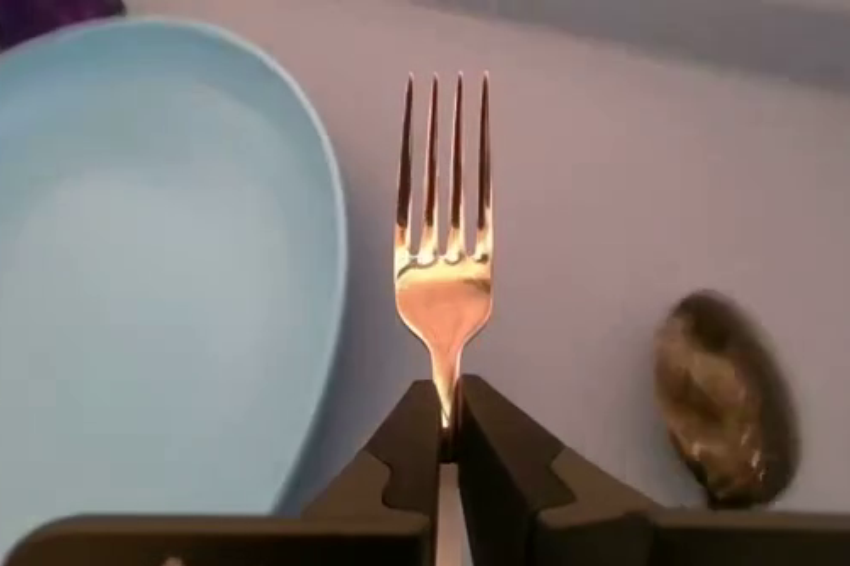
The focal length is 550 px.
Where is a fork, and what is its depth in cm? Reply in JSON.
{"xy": [440, 278], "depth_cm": 11.5}
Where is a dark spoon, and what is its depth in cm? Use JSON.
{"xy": [723, 392], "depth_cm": 12.7}
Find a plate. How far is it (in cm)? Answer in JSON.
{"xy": [94, 251], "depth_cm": 21.0}
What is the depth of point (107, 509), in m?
0.165
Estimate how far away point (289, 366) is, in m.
0.165
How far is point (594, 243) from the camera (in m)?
0.160
